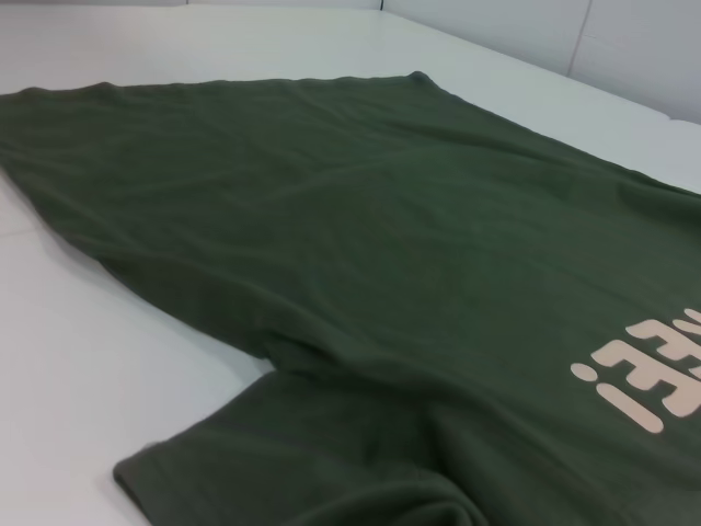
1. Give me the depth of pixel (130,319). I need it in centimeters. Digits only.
33.0
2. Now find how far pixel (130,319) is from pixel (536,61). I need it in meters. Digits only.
0.895
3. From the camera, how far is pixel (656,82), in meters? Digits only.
0.928
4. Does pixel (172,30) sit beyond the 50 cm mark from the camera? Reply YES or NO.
YES
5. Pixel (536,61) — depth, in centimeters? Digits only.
104.8
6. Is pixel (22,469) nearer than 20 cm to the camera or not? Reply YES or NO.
NO
